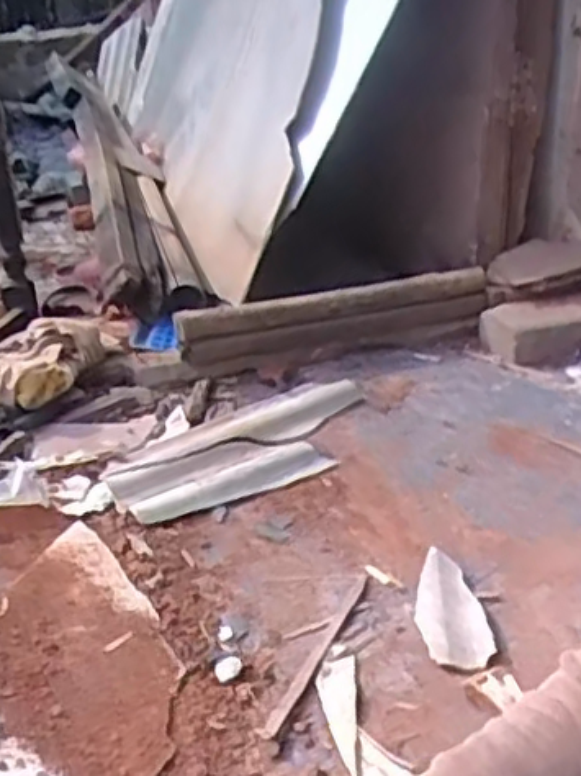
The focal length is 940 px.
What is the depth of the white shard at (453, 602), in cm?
87.4
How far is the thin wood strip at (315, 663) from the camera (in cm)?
83.0
